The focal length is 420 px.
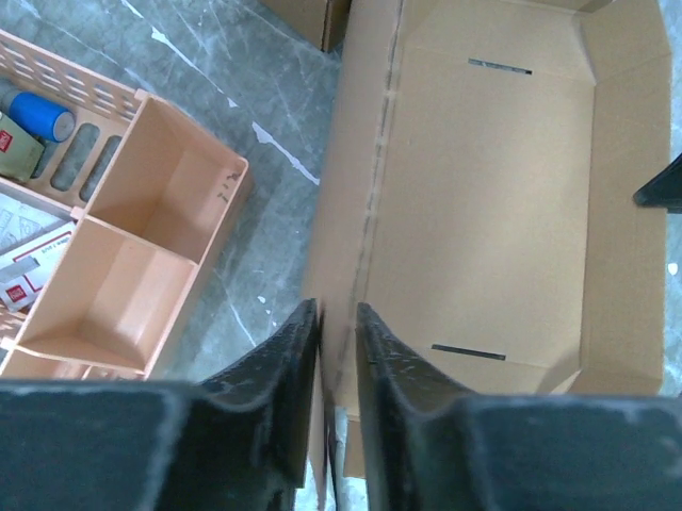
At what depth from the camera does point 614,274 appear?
1.095 ft

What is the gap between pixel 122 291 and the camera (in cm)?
29.5

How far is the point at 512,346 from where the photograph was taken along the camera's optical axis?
33.9 cm

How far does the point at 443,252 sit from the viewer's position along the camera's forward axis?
0.345m

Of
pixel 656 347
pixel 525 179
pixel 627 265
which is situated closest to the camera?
pixel 656 347

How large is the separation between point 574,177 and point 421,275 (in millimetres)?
169

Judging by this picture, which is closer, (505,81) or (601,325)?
(601,325)

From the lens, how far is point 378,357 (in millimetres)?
97

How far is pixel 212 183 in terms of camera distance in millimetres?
334

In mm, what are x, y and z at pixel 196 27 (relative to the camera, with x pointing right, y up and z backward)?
(-122, 196, -350)

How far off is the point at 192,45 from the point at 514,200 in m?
0.304

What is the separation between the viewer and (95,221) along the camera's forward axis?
0.239 meters

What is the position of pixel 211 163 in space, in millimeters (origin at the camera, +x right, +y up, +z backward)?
(-104, 77, -335)

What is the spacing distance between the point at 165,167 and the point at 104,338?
130 millimetres

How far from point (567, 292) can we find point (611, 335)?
1.83 inches

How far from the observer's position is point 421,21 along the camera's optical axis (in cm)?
36.7

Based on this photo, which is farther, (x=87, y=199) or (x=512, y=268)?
(x=512, y=268)

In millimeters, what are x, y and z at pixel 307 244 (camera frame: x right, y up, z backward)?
(-27, 11, -340)

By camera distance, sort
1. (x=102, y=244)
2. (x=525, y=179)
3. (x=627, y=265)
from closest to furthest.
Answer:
(x=102, y=244)
(x=627, y=265)
(x=525, y=179)

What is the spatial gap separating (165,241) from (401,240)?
0.187m

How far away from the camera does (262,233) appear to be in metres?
0.337

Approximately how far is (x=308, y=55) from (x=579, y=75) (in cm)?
24.6

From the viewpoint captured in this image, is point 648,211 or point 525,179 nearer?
point 648,211
